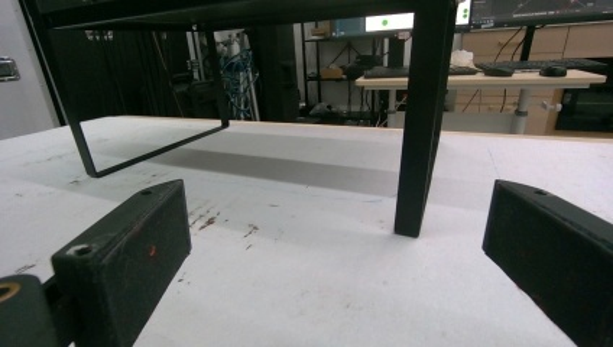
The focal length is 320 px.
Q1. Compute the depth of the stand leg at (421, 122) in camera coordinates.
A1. About 16.1 cm.

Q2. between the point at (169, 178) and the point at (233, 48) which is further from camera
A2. The point at (233, 48).

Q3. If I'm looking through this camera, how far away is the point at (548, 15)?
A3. About 122.5 cm.

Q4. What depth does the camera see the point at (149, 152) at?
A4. About 36.4 cm.

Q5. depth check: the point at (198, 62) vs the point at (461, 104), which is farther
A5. The point at (198, 62).

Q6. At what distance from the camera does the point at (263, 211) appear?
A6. About 22.6 cm.

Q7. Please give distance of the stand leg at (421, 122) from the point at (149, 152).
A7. About 31.5 cm.

